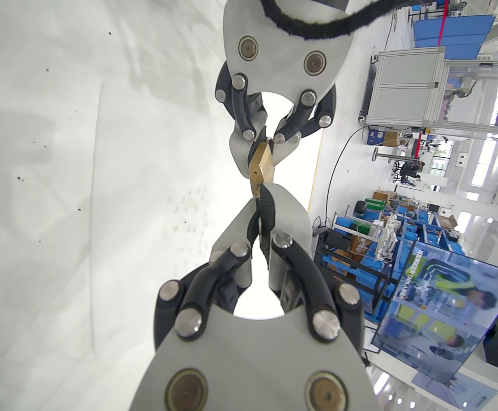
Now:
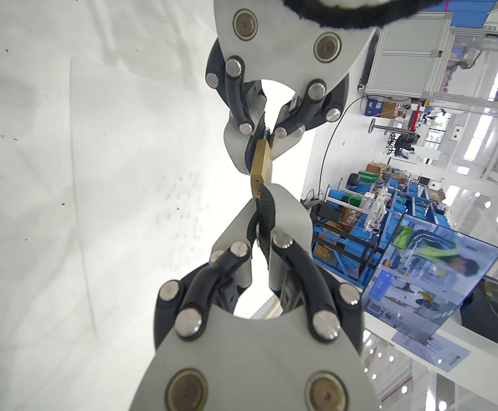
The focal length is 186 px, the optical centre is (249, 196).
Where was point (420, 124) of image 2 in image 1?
[423, 152]
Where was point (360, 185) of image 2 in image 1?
[367, 212]
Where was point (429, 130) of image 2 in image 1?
[433, 158]
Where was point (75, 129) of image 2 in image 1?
[99, 141]
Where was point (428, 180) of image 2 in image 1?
[438, 207]
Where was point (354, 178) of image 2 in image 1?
[361, 205]
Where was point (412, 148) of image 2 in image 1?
[418, 175]
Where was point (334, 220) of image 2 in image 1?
[343, 249]
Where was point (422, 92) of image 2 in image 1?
[422, 121]
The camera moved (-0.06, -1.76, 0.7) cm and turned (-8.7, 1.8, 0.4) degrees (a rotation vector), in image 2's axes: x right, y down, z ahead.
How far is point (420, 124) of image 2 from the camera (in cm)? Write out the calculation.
Same point in image 1: (423, 152)
Lens distortion: too large to triangulate
Depth by eye ≈ 529.6 cm
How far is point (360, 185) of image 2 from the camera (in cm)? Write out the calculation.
Same point in image 1: (367, 212)
Lens distortion: small
Without the rotation = (367, 212) rotated by (8.7, -1.8, -0.4) degrees = (359, 183)
Disparity in y = 183 - 185 = -2 px, too small to triangulate
Depth by eye ≈ 407.2 cm
